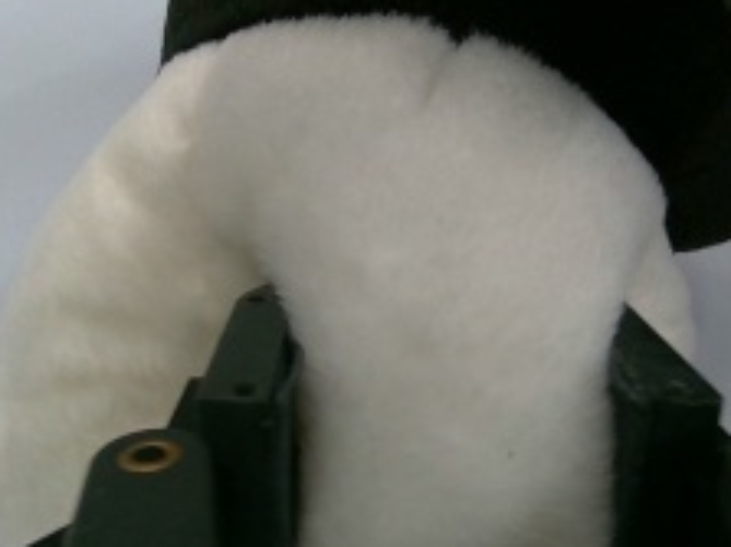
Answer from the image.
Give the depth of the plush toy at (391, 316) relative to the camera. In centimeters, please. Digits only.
8.7

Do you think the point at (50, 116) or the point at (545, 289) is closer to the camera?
point at (545, 289)

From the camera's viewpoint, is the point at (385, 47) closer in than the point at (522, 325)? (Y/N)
N.

